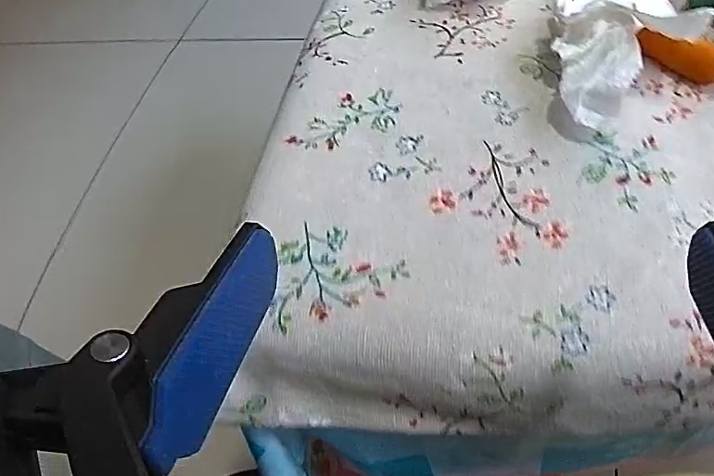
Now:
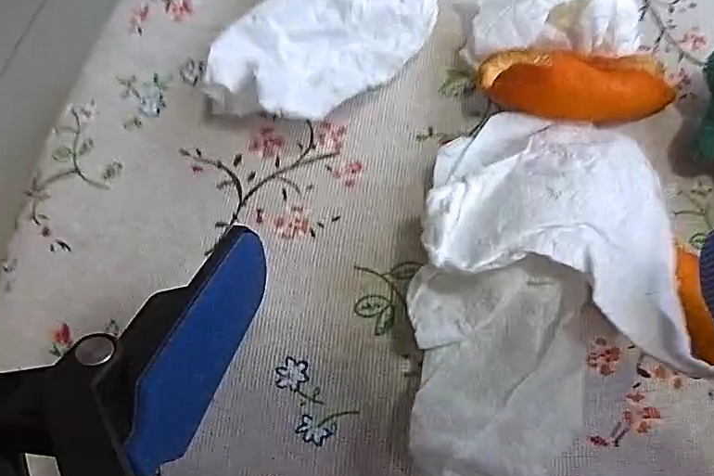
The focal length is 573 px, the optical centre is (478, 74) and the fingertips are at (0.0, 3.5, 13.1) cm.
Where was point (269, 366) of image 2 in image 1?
[478, 95]
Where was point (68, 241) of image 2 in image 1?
[345, 60]
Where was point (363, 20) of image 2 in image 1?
out of view
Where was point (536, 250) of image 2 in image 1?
[610, 11]
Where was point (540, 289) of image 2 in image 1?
[614, 28]
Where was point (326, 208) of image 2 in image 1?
[498, 36]
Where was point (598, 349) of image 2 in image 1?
[651, 83]
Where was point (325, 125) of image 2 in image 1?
[489, 7]
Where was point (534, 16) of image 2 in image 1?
out of view
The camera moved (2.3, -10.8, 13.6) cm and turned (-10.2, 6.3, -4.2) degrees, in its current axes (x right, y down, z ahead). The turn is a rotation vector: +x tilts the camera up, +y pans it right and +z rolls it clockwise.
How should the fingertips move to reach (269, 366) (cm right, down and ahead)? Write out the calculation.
Match in image 1: (478, 95)
Lens distortion: too large to triangulate
Estimated depth ≈ 11.9 cm
Right of the camera ≈ -5.0 cm
Down from the camera ≈ 7.1 cm
From the fingertips = (right, down, depth) − fingertips = (-5.0, 7.1, 11.9) − (0.0, 3.5, 13.1) = (-5.0, 3.6, -1.2) cm
Would the fingertips close on that exact spot? no
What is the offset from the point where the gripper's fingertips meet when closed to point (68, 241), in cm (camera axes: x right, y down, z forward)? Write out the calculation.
Match in image 1: (345, 60)
Lens distortion: too large to triangulate
Estimated depth ≈ 12.6 cm
Right of the camera ≈ -11.6 cm
Down from the camera ≈ 4.7 cm
From the fingertips = (right, down, depth) − fingertips = (-11.6, 4.7, 12.6) − (0.0, 3.5, 13.1) = (-11.6, 1.2, -0.5) cm
Would the fingertips close on that exact spot? no
